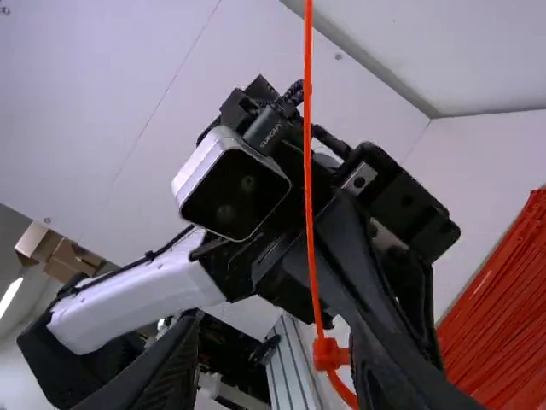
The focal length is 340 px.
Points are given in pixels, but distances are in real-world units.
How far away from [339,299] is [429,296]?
46mm

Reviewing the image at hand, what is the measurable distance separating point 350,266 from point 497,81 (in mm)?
679

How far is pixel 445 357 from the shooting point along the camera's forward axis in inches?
18.49

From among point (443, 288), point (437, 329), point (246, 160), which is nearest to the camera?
point (246, 160)

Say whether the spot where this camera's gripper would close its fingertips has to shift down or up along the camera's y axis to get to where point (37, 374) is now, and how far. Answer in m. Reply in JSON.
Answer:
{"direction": "down", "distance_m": 0.130}

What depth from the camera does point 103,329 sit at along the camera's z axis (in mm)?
318

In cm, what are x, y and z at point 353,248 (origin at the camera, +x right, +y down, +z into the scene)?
(3.4, 1.7, 14.4)

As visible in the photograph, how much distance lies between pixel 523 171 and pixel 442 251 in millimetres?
481

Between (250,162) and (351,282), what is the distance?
0.068 metres

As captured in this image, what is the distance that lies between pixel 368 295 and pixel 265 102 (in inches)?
5.51

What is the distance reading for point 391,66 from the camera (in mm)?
818

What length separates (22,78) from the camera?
752mm

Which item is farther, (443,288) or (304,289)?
(443,288)

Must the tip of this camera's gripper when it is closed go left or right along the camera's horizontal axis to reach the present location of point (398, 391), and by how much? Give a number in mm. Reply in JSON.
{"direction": "right", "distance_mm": 24}

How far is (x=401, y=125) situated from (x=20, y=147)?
93.8 cm

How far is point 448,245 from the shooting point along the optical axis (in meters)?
0.180

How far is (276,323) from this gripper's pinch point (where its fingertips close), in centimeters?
89.0

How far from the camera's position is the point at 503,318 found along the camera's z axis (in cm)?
42.7

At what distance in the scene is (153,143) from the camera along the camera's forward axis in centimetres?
81.0

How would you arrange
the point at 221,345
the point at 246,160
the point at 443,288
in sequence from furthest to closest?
the point at 221,345, the point at 443,288, the point at 246,160

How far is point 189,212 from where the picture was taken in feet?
0.500

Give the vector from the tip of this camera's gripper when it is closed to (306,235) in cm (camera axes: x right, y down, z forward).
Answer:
(1.5, -2.2, 7.1)

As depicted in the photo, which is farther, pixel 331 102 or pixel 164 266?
pixel 331 102

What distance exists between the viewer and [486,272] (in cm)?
48.4

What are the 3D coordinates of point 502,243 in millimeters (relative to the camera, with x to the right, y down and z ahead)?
(336, 50, 487)

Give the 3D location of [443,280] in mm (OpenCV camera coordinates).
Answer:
(283, 120, 556)

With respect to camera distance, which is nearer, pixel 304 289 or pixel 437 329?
pixel 304 289
